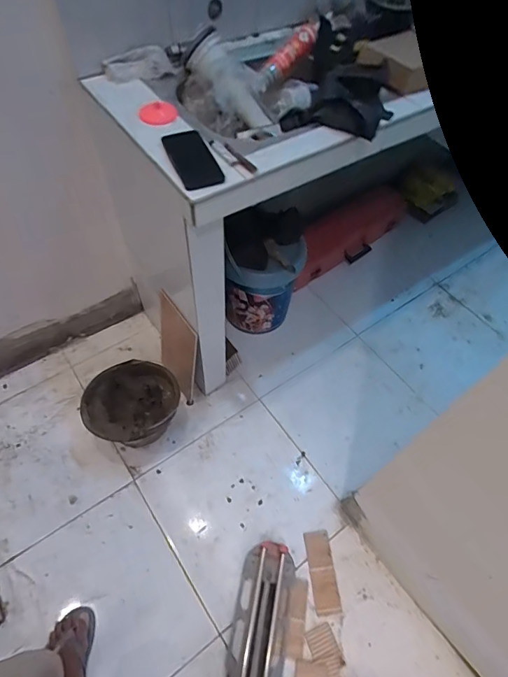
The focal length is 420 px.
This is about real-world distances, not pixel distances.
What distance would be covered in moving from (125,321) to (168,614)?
102.1cm

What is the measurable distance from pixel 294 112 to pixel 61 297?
95.5 cm

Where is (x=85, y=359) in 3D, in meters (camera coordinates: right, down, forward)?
(-0.635, 0.078, 1.566)

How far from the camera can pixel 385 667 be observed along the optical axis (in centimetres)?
110.0

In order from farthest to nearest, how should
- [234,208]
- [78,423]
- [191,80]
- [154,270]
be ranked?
[154,270], [78,423], [191,80], [234,208]

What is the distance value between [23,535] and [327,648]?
3.030 feet

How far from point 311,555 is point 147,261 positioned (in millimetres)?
1127

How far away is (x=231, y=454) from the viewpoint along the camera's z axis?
1.406 metres

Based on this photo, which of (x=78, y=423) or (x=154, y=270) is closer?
(x=78, y=423)

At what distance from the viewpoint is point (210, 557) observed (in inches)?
48.75

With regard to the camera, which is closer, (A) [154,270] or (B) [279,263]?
(B) [279,263]

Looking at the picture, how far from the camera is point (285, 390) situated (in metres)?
1.570

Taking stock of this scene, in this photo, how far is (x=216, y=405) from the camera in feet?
4.893

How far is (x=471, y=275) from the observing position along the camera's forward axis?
6.540 ft

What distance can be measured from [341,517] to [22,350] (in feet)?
4.011

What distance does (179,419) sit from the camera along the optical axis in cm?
146.4

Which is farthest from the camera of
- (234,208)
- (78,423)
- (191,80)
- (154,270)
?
(154,270)

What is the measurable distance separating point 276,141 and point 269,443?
95.8cm

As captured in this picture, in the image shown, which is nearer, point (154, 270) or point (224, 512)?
point (224, 512)

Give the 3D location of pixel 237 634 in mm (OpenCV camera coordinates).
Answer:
(-44, 799, 1119)

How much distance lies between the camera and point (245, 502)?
1313 millimetres

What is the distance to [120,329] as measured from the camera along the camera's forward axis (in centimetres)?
164.5

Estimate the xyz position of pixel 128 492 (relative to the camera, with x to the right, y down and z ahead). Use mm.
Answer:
(-397, 487, 1311)
